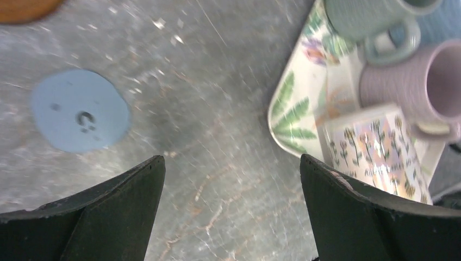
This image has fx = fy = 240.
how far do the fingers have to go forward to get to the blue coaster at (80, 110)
8.5 centimeters from the fingertips.

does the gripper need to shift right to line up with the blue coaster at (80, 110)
no

